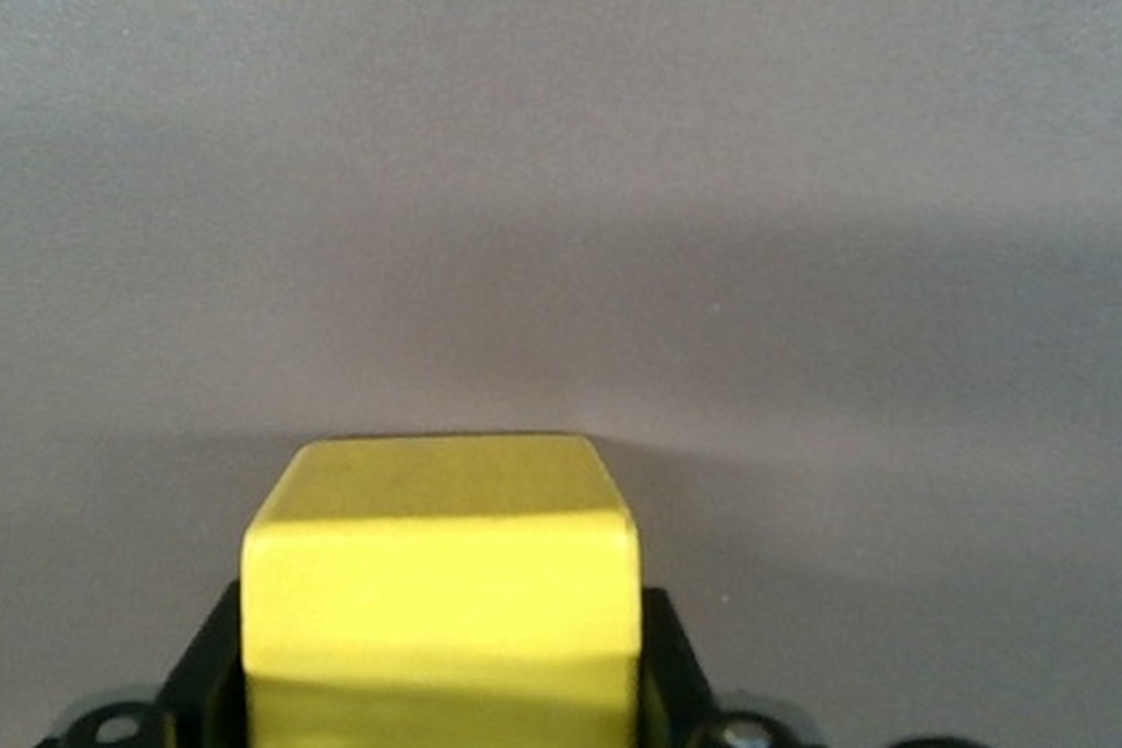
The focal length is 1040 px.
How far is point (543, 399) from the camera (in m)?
0.176
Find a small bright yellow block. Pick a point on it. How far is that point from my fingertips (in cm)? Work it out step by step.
Where the fingertips would meet: pixel (456, 642), depth ≈ 16.4 cm
Small bright yellow block: pixel (444, 594), depth ≈ 13.4 cm
Ahead = object depth - fingertip depth = 13.4 - 16.4 = -3.0 cm
Right of the fingertips ≈ 0.0 cm
Down from the fingertips ≈ -1.7 cm
Straight-line distance = √(ahead² + right² + down²) = √((-3.0)² + 0.0² + (-1.7)²) = 3.4 cm
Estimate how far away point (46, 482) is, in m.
0.179
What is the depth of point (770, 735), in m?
0.113
